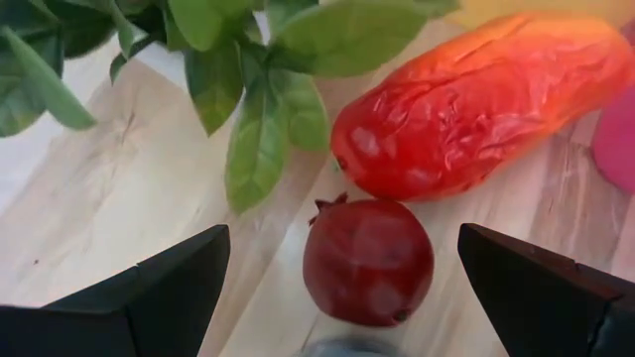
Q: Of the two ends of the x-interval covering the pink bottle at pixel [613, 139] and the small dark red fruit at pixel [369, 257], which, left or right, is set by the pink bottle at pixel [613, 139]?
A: right
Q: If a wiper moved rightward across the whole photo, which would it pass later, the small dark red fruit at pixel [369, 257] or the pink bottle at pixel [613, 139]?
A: the pink bottle
